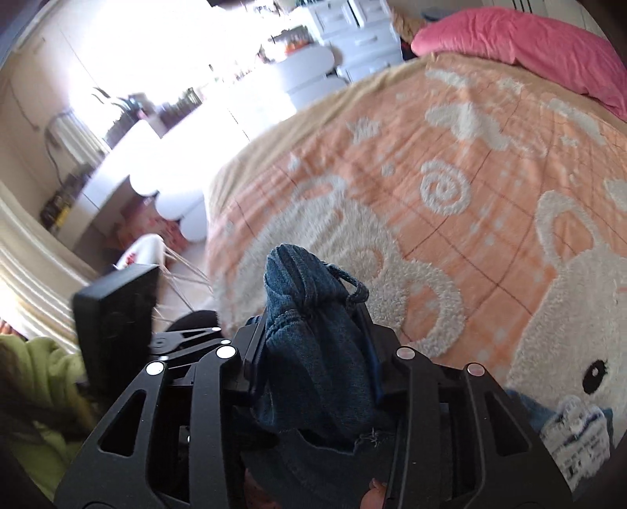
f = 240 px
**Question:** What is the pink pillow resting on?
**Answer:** The pink pillow is on the bed.

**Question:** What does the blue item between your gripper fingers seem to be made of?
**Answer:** It seems to be made of denim fabric.

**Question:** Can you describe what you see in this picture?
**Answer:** My black gripper is holding a bunched-up piece of blue fabric beside a bed with an orange, animal-patterned cover, with white furniture and a cluttered area in the bright background.

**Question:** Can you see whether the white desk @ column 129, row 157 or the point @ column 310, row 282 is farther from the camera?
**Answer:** The white desk, it's more distant.

